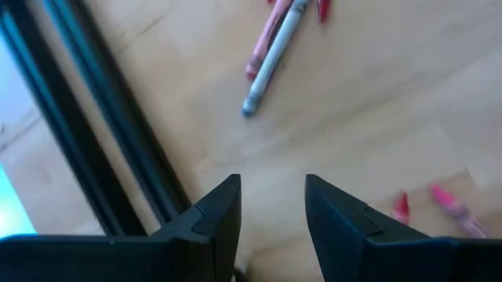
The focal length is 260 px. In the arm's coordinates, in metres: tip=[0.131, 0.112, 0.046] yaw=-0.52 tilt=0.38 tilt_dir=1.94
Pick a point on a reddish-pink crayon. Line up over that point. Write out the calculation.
Reddish-pink crayon: pixel (278, 19)
Where the gripper would land: (296, 161)
Error right in the picture ≈ -0.013 m
Error up in the picture ≈ 0.091 m
Picture right, in the arm's axes = (cos(yaw), sin(yaw)) = (cos(-0.52), sin(-0.52)) = (0.868, -0.497)
Picture up, in the arm's axes = (-sin(yaw), cos(yaw)) = (0.497, 0.868)
Move = error right · picture right + error up · picture up = -0.013 · (0.868, -0.497) + 0.091 · (0.497, 0.868) = (0.034, 0.085) m
Target = tip + move = (0.131, 0.112) + (0.034, 0.085) = (0.165, 0.197) m
Length of the move = √(0.034² + 0.085²) = 0.092 m
Lined up before moving (within 0.02 m)? 0.092 ≥ 0.02, so no
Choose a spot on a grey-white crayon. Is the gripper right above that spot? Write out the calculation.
Grey-white crayon: pixel (256, 88)
Where the gripper would land: (296, 161)
Error right in the picture ≈ -0.025 m
Error up in the picture ≈ 0.048 m
Picture right, in the arm's axes = (cos(yaw), sin(yaw)) = (cos(-0.52), sin(-0.52)) = (0.868, -0.497)
Picture up, in the arm's axes = (-sin(yaw), cos(yaw)) = (0.497, 0.868)
Move = error right · picture right + error up · picture up = -0.025 · (0.868, -0.497) + 0.048 · (0.497, 0.868) = (0.002, 0.054) m
Target = tip + move = (0.131, 0.112) + (0.002, 0.054) = (0.133, 0.166) m
Length of the move = √(0.002² + 0.054²) = 0.054 m
Lined up (within 0.02 m)? 0.054 ≥ 0.02, so no
